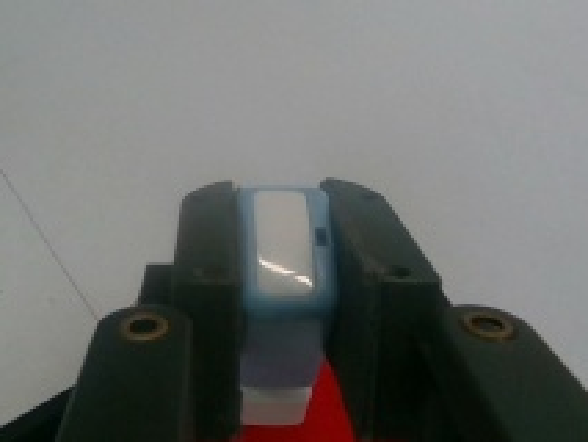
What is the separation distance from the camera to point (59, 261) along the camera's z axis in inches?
7.12

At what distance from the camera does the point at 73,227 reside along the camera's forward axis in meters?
0.19

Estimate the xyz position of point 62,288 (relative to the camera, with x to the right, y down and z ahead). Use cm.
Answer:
(-7.0, 2.0, 17.5)

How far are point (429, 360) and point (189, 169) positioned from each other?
146 mm

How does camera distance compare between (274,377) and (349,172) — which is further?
(349,172)

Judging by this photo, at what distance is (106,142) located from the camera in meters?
0.21

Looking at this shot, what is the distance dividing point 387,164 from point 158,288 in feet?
0.47

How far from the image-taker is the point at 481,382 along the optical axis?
63 mm

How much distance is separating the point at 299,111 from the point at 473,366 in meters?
0.17

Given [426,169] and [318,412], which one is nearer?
[318,412]

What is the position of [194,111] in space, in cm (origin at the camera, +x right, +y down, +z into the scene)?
(-3.8, -4.1, 22.3)

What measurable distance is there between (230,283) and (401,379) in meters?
0.03

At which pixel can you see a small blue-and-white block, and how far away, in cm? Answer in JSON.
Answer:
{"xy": [282, 244], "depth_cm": 9.0}

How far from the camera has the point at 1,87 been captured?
226 millimetres

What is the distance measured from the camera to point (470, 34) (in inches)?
10.25

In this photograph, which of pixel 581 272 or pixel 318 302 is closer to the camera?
pixel 318 302

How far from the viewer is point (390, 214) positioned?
0.09 m

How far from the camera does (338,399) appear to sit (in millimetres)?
145
